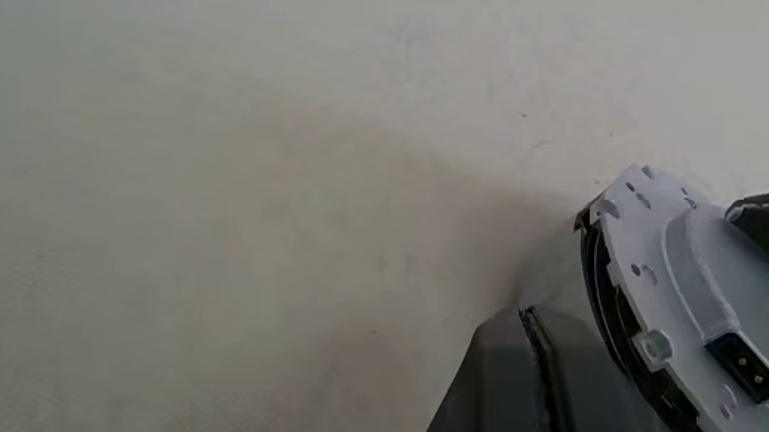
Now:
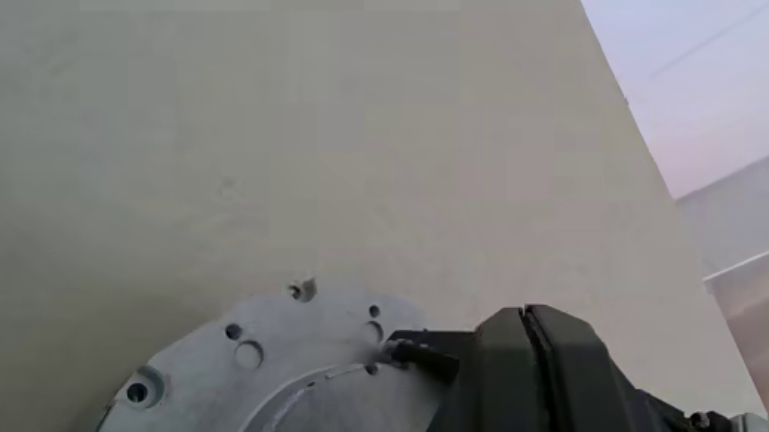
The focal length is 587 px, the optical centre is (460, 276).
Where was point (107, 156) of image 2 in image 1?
[462, 99]
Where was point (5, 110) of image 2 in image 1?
[399, 75]
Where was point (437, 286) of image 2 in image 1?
[699, 178]
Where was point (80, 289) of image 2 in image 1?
[484, 194]
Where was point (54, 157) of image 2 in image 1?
[435, 104]
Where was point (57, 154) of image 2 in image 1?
[436, 102]
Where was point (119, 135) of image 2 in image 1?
[462, 83]
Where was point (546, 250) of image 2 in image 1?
out of view
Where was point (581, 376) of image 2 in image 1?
on the gripper
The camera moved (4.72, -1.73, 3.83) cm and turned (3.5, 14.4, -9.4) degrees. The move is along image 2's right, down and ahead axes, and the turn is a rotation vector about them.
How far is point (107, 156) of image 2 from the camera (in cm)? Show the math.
Match in image 1: (462, 99)
Lens distortion: small
With the camera's turn undone = (462, 99) rotated by (-3.5, -14.4, 9.4) degrees = (340, 124)
Shift in x = 340 − 107 = 233 px
Pixels from centre = 340 − 460 = -120 px
Depth = (focal length × move right − pixels from centre × move ahead) / shift = (587 × 4.72 − (-120) × 3.83) / 233 = (2770.64 − (-459.6)) / 233 = 3230.24 / 233 = 13.9 cm
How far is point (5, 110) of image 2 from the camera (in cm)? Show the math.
Match in image 1: (399, 75)
Lens distortion: too large to triangulate
Depth ≈ 12.2 cm
